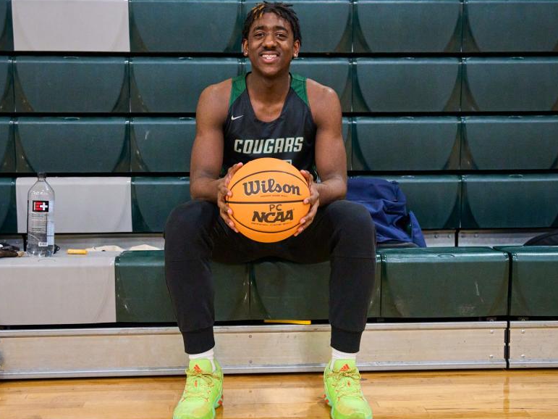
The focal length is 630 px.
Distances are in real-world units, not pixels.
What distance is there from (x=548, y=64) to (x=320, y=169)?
1.38 m

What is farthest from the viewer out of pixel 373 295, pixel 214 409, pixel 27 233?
pixel 27 233

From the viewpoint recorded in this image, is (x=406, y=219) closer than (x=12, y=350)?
No

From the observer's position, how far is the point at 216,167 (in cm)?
203

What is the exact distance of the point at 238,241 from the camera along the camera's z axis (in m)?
1.95

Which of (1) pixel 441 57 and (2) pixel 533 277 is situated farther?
(1) pixel 441 57

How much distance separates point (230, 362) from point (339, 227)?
2.04 ft

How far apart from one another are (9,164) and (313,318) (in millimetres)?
1456

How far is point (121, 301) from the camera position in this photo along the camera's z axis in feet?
6.74

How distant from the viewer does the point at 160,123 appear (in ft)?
8.76

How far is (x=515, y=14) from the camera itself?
9.11ft

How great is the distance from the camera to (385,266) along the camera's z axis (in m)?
2.11

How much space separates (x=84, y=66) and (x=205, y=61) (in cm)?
50

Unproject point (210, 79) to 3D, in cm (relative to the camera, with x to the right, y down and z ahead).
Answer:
(-29, -55, 267)

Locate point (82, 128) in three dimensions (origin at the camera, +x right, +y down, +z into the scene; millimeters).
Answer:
(-825, -338, 2635)

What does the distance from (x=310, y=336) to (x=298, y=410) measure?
331 millimetres

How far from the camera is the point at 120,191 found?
265cm

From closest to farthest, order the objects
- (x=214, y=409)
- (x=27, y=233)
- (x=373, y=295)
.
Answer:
(x=214, y=409) < (x=373, y=295) < (x=27, y=233)

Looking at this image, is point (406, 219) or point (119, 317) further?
point (406, 219)

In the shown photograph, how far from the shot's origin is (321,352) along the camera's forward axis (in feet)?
6.94

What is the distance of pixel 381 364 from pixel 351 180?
0.82 meters

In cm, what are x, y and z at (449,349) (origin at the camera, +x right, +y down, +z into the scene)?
(58, 47, 215)

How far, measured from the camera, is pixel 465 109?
2.80m
